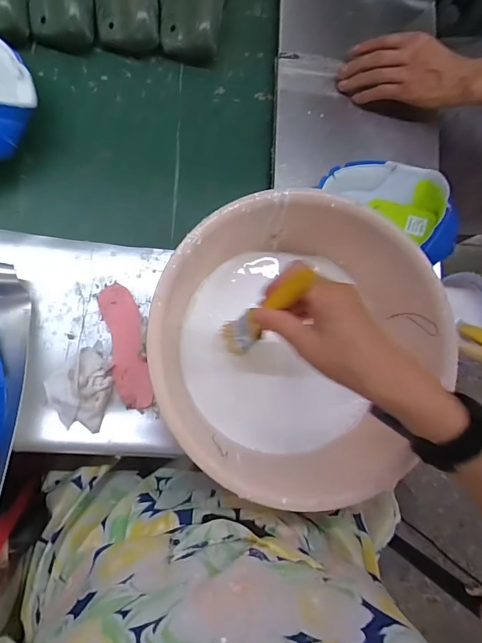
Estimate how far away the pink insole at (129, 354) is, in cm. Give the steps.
Opposite edges: (114, 283), (140, 411)
Physical size parallel to the image plane ≈ 15.7 cm
Apparent size = √((140 - 114)² + (411 - 283)²) = 131 px
Focal length ≈ 400 px
Depth = focal length × physical size / apparent size = 400 × 15.7 / 131 = 47.9 cm
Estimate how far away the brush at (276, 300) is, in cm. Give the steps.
Opposite edges: (226, 346), (314, 270)
Physical size parallel to the image plane ≈ 11.3 cm
Apparent size = √((314 - 226)² + (346 - 270)²) = 116 px
Depth = focal length × physical size / apparent size = 400 × 11.3 / 116 = 39.0 cm
